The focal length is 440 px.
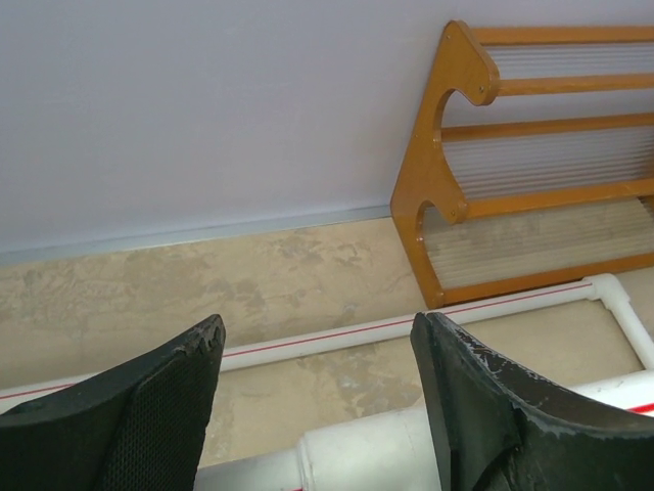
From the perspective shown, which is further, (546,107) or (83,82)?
(546,107)

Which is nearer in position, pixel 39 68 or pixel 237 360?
pixel 39 68

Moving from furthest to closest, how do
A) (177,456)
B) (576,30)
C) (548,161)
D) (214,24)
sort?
(548,161)
(576,30)
(214,24)
(177,456)

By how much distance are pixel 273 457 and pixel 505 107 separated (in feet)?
1.82

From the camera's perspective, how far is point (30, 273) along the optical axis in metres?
0.59

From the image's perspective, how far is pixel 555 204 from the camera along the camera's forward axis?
506 mm

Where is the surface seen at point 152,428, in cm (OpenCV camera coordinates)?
(-3.7, 3.8, 9.4)

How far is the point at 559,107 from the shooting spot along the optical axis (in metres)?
0.58

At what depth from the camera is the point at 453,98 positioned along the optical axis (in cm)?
52.7

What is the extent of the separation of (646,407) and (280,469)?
120mm

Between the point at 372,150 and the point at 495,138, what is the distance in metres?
0.17

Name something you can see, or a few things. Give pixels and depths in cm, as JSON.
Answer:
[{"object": "white rail fitting", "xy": [372, 450], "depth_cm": 12.1}]

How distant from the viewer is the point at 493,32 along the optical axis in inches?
17.83

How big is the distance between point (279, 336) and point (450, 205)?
10.41 inches

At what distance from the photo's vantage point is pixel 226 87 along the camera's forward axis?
1.524 feet

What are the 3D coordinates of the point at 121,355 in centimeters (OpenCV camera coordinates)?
(-24.6, 13.2, 53.6)

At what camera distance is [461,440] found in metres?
0.11

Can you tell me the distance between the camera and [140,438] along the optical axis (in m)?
0.09
